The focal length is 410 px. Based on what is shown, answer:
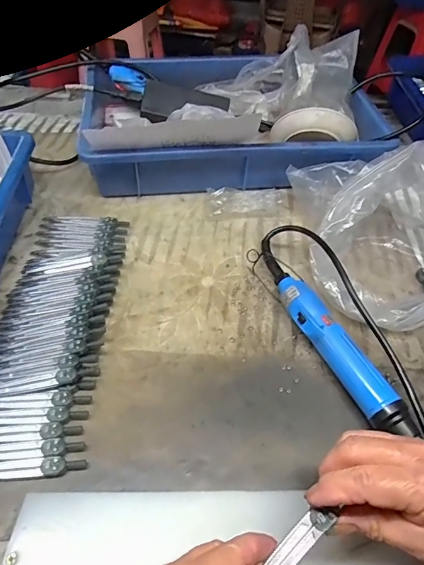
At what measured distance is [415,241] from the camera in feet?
1.753

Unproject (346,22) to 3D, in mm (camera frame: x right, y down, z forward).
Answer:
(628, -1213, 1894)

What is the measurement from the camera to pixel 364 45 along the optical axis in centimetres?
204.6

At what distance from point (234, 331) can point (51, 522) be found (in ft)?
0.758

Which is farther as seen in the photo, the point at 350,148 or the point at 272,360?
the point at 350,148

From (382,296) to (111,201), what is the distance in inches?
14.59

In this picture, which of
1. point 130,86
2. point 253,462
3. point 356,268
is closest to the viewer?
point 253,462

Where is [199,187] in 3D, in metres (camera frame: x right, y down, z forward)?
(-0.017, -0.134, 0.570)

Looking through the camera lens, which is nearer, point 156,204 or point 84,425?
point 84,425

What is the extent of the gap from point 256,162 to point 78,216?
0.802 ft

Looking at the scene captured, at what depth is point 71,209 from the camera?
1.785 feet

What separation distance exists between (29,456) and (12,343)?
4.55 inches

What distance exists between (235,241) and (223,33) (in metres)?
2.115

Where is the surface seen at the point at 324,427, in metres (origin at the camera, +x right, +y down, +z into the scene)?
(0.100, 0.129, 0.360)

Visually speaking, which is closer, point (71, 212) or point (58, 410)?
point (58, 410)

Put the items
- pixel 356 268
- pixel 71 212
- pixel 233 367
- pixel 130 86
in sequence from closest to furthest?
pixel 233 367, pixel 356 268, pixel 71 212, pixel 130 86

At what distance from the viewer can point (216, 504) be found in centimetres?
31.5

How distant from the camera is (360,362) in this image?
1.230 feet

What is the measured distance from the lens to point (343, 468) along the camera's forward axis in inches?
9.63

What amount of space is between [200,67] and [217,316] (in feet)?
1.486

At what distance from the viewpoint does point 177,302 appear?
17.84 inches

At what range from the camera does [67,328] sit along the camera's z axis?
0.401 meters

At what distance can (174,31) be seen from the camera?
84.84 inches
